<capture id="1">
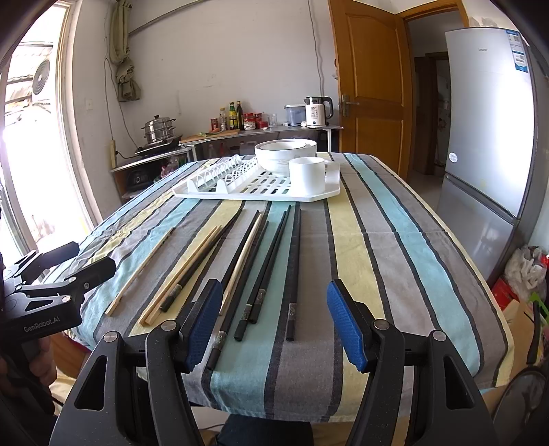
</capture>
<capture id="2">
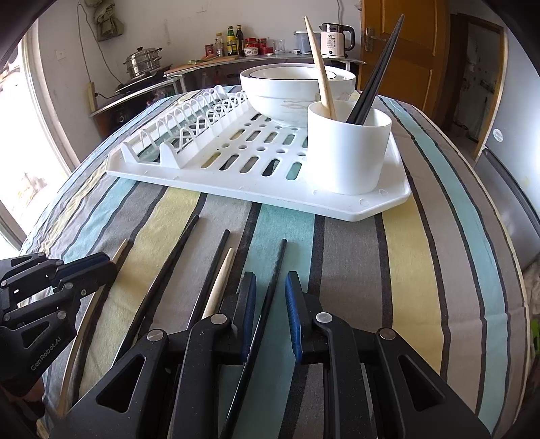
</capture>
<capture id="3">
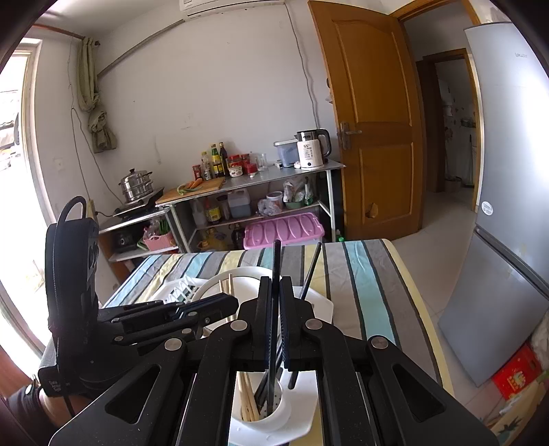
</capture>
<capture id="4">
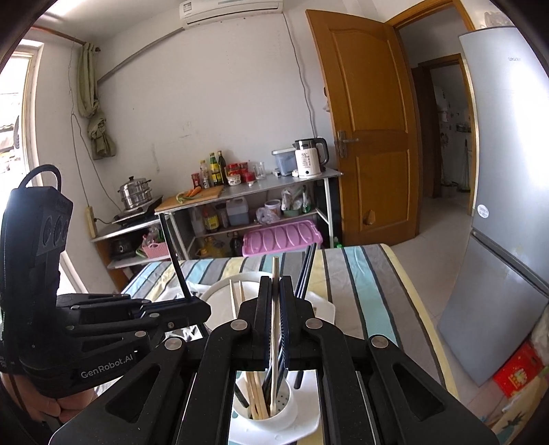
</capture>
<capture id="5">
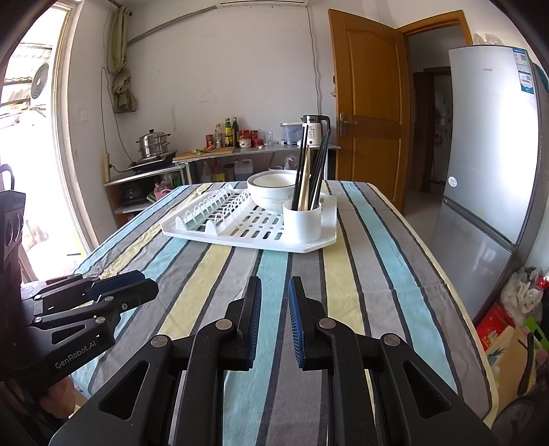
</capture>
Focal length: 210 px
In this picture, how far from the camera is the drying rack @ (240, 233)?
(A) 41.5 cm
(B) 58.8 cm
(A)
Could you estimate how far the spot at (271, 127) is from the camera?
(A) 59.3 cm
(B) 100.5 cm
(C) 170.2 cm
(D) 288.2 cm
(C)
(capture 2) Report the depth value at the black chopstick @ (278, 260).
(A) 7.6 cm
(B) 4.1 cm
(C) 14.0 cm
(C)
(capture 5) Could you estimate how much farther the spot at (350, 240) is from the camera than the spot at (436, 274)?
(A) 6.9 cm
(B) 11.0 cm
(B)
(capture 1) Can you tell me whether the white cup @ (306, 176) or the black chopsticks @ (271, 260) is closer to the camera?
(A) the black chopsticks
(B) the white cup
(A)
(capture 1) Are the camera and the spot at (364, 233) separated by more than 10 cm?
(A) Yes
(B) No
(A)
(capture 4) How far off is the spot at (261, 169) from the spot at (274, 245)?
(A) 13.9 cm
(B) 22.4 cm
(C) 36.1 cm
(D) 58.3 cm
(D)
